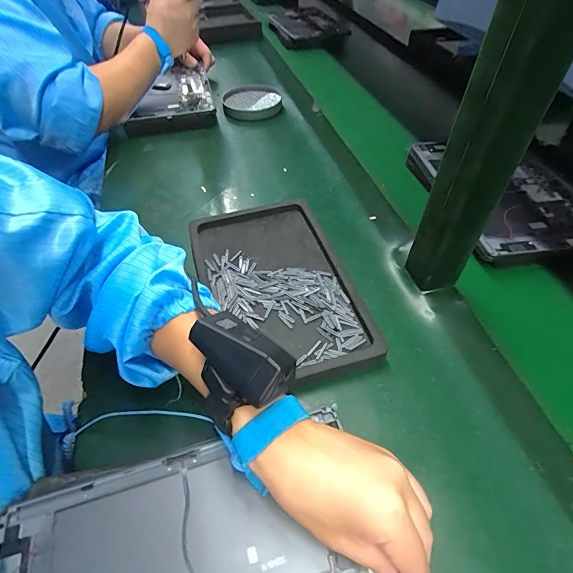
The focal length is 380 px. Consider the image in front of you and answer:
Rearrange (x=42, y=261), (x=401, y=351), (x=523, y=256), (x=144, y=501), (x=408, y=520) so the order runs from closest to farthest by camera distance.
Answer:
(x=408, y=520) → (x=42, y=261) → (x=144, y=501) → (x=401, y=351) → (x=523, y=256)

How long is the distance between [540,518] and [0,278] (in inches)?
16.22

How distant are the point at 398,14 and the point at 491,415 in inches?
53.88

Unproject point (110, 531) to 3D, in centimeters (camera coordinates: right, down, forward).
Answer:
(-12.4, 17.3, 26.5)

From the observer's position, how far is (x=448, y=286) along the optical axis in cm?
40.0

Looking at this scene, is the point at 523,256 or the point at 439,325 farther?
the point at 523,256

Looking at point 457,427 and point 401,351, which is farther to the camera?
point 401,351

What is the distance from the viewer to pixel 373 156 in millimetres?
687

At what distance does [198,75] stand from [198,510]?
0.78 meters

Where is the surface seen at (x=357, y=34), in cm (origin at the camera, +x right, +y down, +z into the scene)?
(19.9, -70.3, 105.1)

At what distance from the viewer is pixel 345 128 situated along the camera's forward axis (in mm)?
738

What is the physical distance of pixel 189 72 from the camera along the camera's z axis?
774mm

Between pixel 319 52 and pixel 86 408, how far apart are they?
0.87 m

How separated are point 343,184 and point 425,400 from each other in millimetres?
334

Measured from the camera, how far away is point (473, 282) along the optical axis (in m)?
0.44

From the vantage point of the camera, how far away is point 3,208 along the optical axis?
237mm

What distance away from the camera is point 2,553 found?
0.25 metres

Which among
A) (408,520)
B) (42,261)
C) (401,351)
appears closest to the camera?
(408,520)

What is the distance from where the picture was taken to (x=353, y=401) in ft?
1.08

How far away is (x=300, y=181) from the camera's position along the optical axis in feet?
1.87

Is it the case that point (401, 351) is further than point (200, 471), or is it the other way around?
point (401, 351)

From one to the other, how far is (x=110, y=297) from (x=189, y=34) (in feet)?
2.11

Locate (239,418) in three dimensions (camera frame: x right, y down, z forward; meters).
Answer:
(-0.030, 0.085, 0.244)
